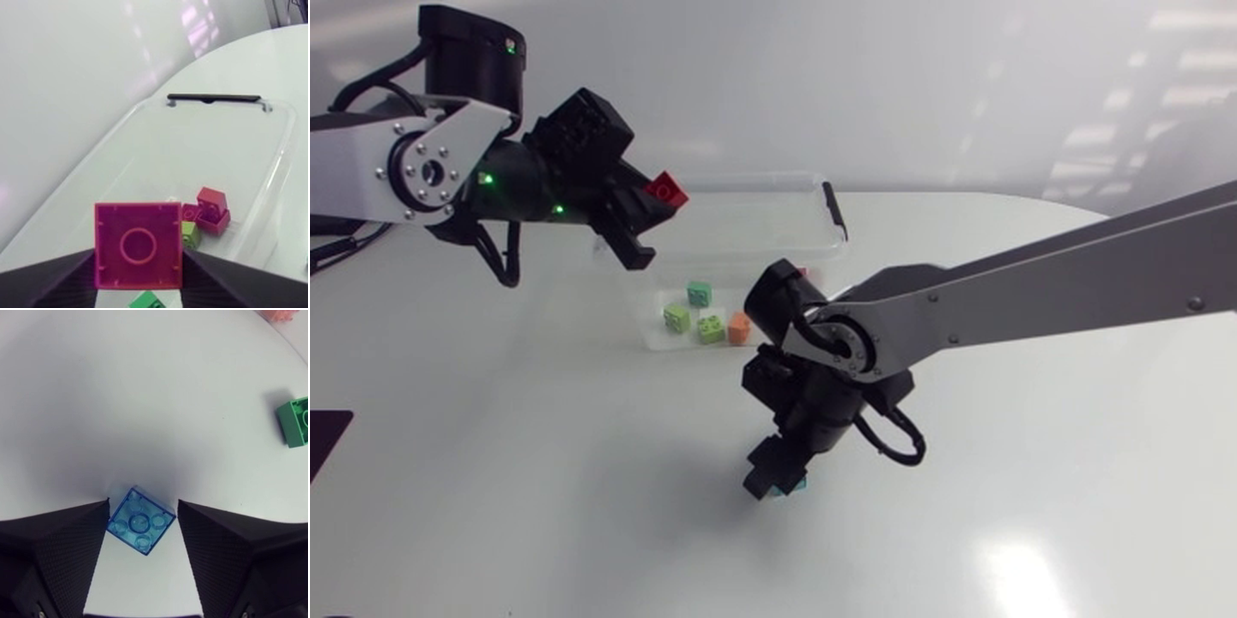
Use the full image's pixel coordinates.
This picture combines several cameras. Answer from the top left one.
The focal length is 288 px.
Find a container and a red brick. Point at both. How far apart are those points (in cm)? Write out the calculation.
Container: pixel (253, 123), depth ≈ 25.5 cm
Red brick: pixel (140, 243), depth ≈ 10.2 cm
Offset across the image ≈ 13.3 cm
Depth offset = 25.5 − 10.2 = 15.3 cm
Total distance = √(offset across the image² + depth offset²) = √(13.3² + 15.3²) = 20.3 cm
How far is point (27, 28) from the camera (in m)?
0.48
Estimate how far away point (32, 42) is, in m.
0.50
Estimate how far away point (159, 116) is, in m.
0.33
